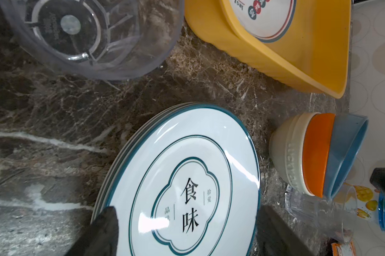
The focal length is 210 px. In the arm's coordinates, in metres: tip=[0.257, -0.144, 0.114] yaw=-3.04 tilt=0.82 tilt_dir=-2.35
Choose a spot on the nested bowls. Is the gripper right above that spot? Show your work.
Nested bowls: pixel (316, 152)
Where the gripper would land: (117, 176)
Error right in the picture ≈ 0.240 m
Error up in the picture ≈ -0.011 m (measured parallel to the ground, though from here the point appears above the landing spot)
Picture right, in the arm's axes = (cos(yaw), sin(yaw)) = (cos(-3.04), sin(-3.04)) = (-0.995, -0.101)
Picture up, in the arm's axes = (-sin(yaw), cos(yaw)) = (0.101, -0.995)
Move = error right × picture right + error up × picture up = 0.240 × (-0.995, -0.101) + (-0.011) × (0.101, -0.995) = (-0.240, -0.013) m
New position = tip + move = (0.257, -0.144) + (-0.240, -0.013) = (0.017, -0.157) m
Length of the move = √((-0.240)² + (-0.013)²) = 0.240 m
Lined up (within 0.02 m)? 0.240 ≥ 0.02, so no
